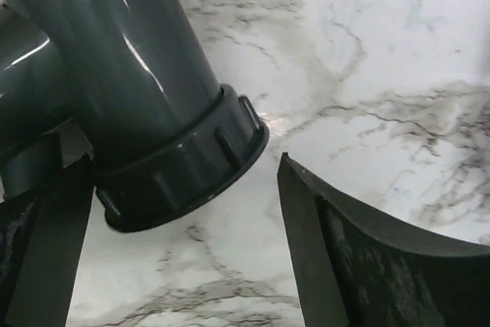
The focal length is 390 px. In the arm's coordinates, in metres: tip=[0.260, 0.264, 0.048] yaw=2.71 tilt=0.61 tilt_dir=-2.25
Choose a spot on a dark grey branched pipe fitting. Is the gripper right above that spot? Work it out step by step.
Dark grey branched pipe fitting: at (110, 48)
Going straight down, the gripper lands at: (185, 171)
Gap right in the picture ≈ -0.023 m
Gap up in the picture ≈ 0.050 m
Picture right, in the arm's axes = (cos(yaw), sin(yaw)) = (cos(2.71), sin(2.71)) = (-0.908, 0.418)
Picture up, in the arm's axes = (-sin(yaw), cos(yaw)) = (-0.418, -0.908)
Move = gap right × picture right + gap up × picture up = -0.023 × (-0.908, 0.418) + 0.050 × (-0.418, -0.908) = (0.000, -0.055) m
Target = tip + move = (0.260, 0.264) + (0.000, -0.055) = (0.260, 0.209) m
Distance to move = √(0.000² + (-0.055)²) = 0.055 m
Lined up (within 0.02 m)? 0.055 ≥ 0.02, so no
